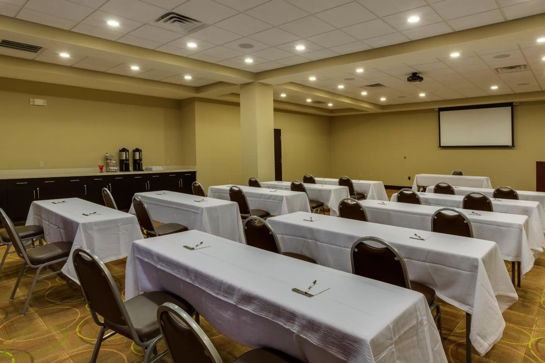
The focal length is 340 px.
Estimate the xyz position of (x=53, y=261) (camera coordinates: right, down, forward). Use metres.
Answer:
(-2.10, 0.77, 3.31)

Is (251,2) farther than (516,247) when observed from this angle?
Yes

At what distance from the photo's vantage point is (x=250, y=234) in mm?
3005

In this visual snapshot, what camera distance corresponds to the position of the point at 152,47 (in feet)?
19.6

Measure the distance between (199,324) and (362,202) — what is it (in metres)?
2.86

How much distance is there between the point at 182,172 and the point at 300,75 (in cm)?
449

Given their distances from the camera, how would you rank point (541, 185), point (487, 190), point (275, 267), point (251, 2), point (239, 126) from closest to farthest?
point (275, 267) → point (251, 2) → point (487, 190) → point (541, 185) → point (239, 126)

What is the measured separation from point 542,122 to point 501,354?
1073cm

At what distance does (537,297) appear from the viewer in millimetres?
3483

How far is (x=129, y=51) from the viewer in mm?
5860

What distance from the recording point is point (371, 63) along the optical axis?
6411mm

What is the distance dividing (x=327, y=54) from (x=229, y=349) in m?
5.50

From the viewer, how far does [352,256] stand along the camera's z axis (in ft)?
7.83

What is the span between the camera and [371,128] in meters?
14.0

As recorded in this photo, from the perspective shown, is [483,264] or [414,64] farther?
[414,64]

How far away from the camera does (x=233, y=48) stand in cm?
599

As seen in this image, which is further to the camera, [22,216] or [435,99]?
[435,99]

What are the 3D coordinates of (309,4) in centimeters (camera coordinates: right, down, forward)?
(47, -223, 426)

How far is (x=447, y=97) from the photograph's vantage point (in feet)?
35.5

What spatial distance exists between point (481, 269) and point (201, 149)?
8.71 m

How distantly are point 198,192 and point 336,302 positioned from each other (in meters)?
5.18

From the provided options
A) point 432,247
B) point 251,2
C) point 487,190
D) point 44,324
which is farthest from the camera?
point 487,190

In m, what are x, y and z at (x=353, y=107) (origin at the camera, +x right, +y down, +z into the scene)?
(2.98, -2.73, 12.49)
